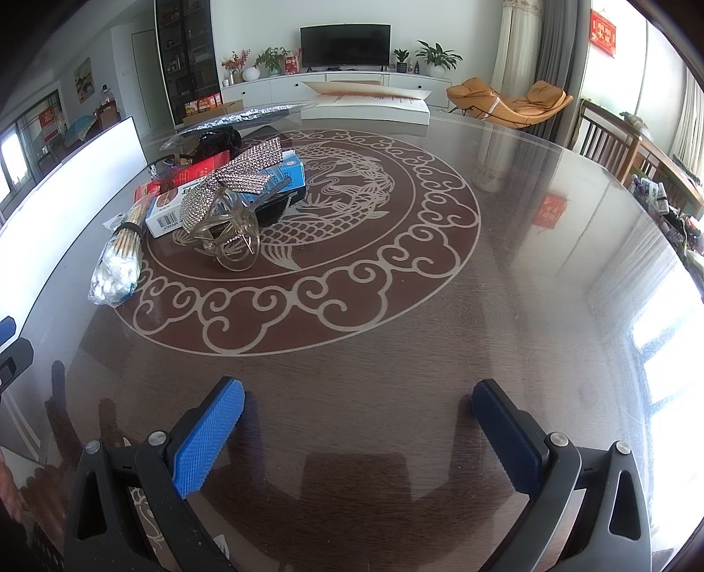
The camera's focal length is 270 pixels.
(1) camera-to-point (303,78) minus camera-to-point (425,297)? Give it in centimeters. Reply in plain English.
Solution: The depth gap between point (425,297) and the farther point (303,78) is 184.9 centimeters.
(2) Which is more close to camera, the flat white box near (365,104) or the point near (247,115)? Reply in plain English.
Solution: Between the flat white box near (365,104) and the point near (247,115), the lens is nearest to the point near (247,115).
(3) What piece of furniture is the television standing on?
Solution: A long white cabinet
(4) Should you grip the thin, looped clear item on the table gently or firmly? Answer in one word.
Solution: Gently
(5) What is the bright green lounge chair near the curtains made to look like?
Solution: The lounge chair is tan-orange, not green.
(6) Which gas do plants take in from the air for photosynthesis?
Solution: Carbon dioxide
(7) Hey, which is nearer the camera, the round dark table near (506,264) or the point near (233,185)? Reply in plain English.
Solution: Of the two, the round dark table near (506,264) and the point near (233,185), the one nearest the camera is the point near (233,185).
